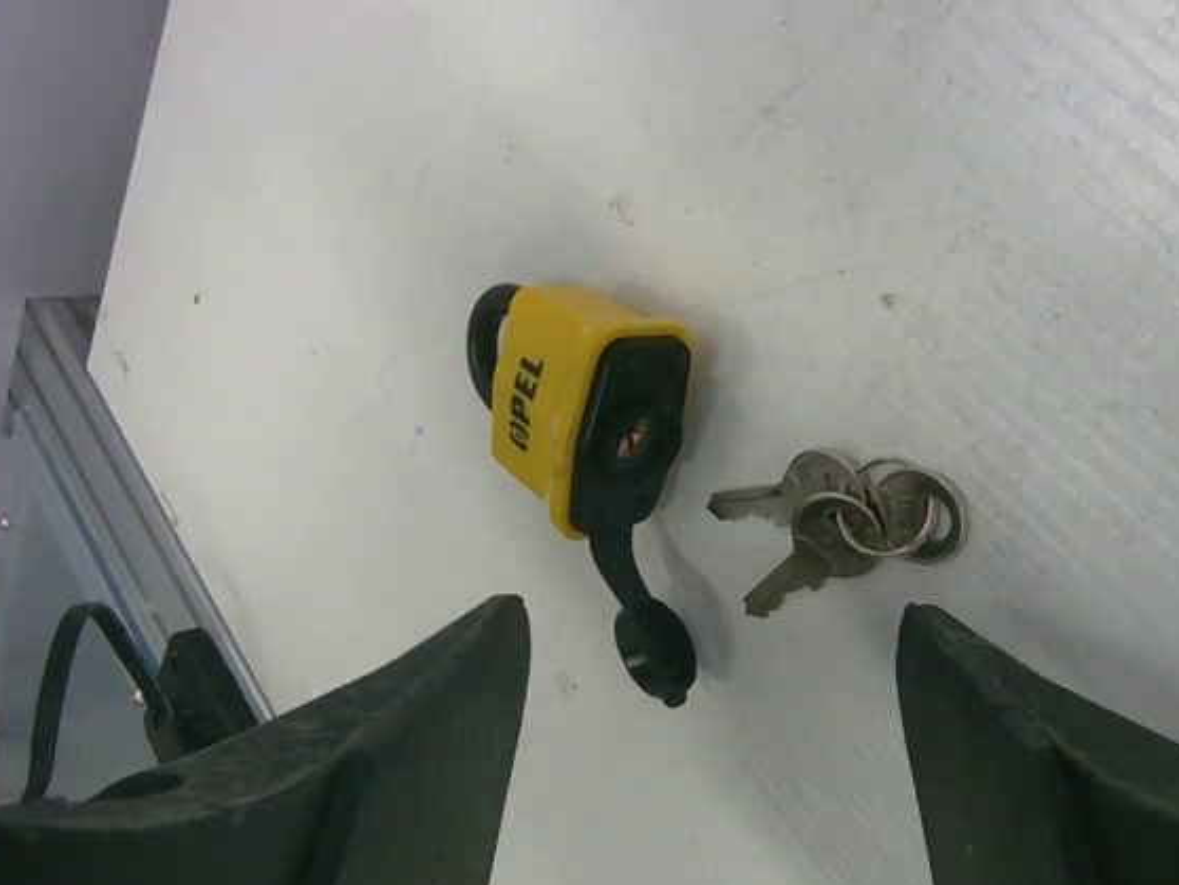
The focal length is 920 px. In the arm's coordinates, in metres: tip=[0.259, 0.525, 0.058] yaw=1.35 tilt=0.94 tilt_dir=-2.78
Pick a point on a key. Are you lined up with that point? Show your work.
Key: pixel (818, 474)
Where the gripper would land, going straight down: (844, 574)
Gap right in the image ≈ -0.007 m
Gap up in the image ≈ 0.020 m
Image right, in the arm's axes = (cos(yaw), sin(yaw)) = (cos(1.35), sin(1.35)) = (0.219, 0.976)
Image up, in the arm's axes = (-sin(yaw), cos(yaw)) = (-0.976, 0.219)
Move = gap right · image right + gap up · image up = -0.007 · (0.219, 0.976) + 0.020 · (-0.976, 0.219) = (-0.021, -0.002) m
New position = tip + move = (0.259, 0.525) + (-0.021, -0.002) = (0.238, 0.523) m
Length of the move = √((-0.021)² + (-0.002)²) = 0.021 m
Lined up (within 0.02 m)? 0.021 ≥ 0.02, so no
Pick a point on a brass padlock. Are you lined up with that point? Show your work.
Brass padlock: pixel (575, 364)
Where the gripper would land, going straight down: (844, 574)
Gap right in the image ≈ -0.047 m
Gap up in the image ≈ 0.042 m
Image right, in the arm's axes = (cos(yaw), sin(yaw)) = (cos(1.35), sin(1.35)) = (0.219, 0.976)
Image up, in the arm's axes = (-sin(yaw), cos(yaw)) = (-0.976, 0.219)
Move = gap right · image right + gap up · image up = -0.047 · (0.219, 0.976) + 0.042 · (-0.976, 0.219) = (-0.051, -0.037) m
New position = tip + move = (0.259, 0.525) + (-0.051, -0.037) = (0.208, 0.488) m
Length of the move = √((-0.051)² + (-0.037)²) = 0.063 m
Lined up (within 0.02 m)? 0.063 ≥ 0.02, so no
